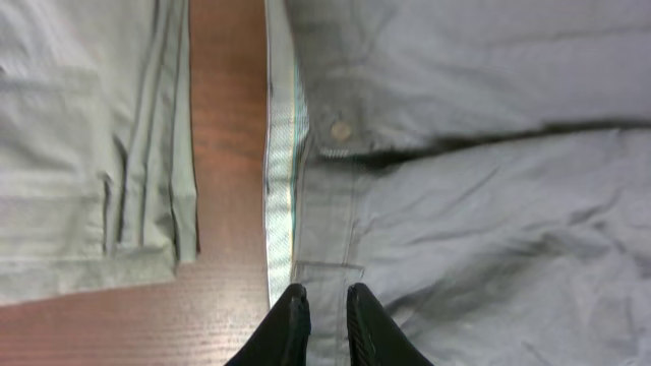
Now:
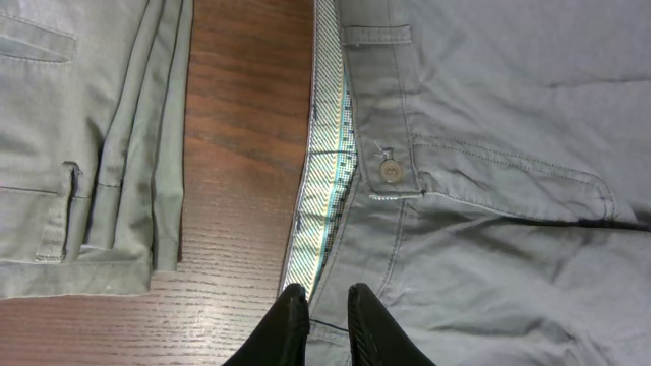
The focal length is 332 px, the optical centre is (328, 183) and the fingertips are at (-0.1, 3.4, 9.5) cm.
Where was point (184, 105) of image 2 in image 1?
[190, 119]
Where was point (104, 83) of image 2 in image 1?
[124, 107]
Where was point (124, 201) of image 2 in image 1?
[148, 203]
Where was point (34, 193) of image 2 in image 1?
[75, 202]
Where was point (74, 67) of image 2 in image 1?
[99, 97]
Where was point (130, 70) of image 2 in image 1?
[144, 95]
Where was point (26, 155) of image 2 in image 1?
[67, 172]
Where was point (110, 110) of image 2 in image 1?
[130, 129]
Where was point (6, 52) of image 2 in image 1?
[46, 91]
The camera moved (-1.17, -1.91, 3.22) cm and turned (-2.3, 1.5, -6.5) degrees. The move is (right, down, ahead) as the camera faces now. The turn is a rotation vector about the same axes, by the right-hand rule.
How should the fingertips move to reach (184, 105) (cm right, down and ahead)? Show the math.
In image 1: (190, 119)
Lens distortion: small
Without the rotation = (190, 119) rotated by (2.3, -1.5, 6.5) degrees = (187, 88)
Disparity in y = 88 - 105 = -17 px
Pixels from centre = 88 - 183 = -95 px
Depth = (focal length × move down - pixels from centre × move ahead) / disparity = (332 × (-1.91) - (-95) × 3.22) / (-17) = (-634.12 - (-305.9)) / (-17) = -328.22 / (-17) = 19.3 cm
Right of the camera = (x - centre x) × depth / focal length = (184 - 328) × 19.3 / 332 = -8.4 cm
Down from the camera = (y - centre y) × depth / focal length = (105 - 183) × 19.3 / 332 = -4.5 cm
From the fingertips = (right, down, depth) - fingertips = (-8.4, -4.5, 19.3) - (-0.1, 3.4, 9.5) = (-8.3, -7.9, 9.8) cm
Between the fingers? no
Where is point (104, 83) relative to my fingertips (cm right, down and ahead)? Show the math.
In image 1: (124, 107)
Lens distortion: small
Without the rotation = (124, 107) rotated by (2.3, -1.5, 6.5) degrees = (120, 68)
Disparity in x = 120 - 104 = 16 px
Pixels from centre = 120 - 328 = -208 px
Depth = (focal length × move right - pixels from centre × move ahead) / disparity = (332 × (-1.17) - (-208) × 3.22) / 16 = (-388.44 - (-669.76)) / 16 = 281.32 / 16 = 17.6 cm
Right of the camera ≈ -12.1 cm
Down from the camera ≈ -5.4 cm
From the fingertips = (right, down, depth) - fingertips = (-12.1, -5.4, 17.6) - (-0.1, 3.4, 9.5) = (-12.0, -8.8, 8.1) cm
Between the fingers? no
